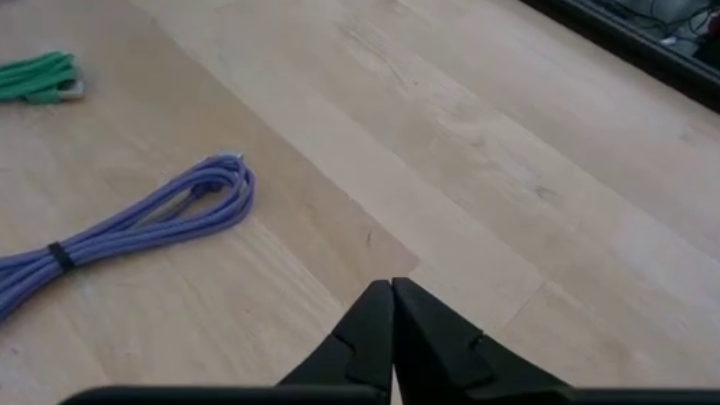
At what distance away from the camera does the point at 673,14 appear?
8.428 ft

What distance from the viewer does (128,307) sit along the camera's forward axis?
18.7cm

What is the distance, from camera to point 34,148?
229 mm

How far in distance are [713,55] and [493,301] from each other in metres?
2.464

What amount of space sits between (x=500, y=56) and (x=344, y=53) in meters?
0.132

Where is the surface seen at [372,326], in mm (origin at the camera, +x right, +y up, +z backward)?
(2, -22, -76)

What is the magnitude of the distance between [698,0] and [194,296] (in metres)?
3.108

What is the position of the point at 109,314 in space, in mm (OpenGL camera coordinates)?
(-108, -48, -183)

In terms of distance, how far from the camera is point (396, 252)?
0.230 m

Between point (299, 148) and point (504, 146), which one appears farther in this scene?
point (504, 146)

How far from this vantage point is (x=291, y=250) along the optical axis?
0.219m

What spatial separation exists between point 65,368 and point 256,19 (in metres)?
0.270

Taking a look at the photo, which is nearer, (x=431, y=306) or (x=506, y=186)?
(x=431, y=306)

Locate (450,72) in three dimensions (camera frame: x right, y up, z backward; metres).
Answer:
(0.068, 0.098, -0.341)

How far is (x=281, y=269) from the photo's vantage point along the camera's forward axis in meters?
0.212

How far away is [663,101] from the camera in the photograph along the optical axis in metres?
0.371

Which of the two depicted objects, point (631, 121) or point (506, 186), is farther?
point (631, 121)

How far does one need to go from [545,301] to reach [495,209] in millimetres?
59

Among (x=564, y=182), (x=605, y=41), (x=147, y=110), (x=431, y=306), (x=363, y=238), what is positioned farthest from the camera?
(x=605, y=41)

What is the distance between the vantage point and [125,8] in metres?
0.317

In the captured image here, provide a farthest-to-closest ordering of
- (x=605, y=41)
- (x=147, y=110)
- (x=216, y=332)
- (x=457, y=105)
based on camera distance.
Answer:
(x=605, y=41) → (x=457, y=105) → (x=147, y=110) → (x=216, y=332)

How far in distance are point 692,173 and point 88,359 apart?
38.4 centimetres

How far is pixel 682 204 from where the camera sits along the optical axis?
0.970 ft
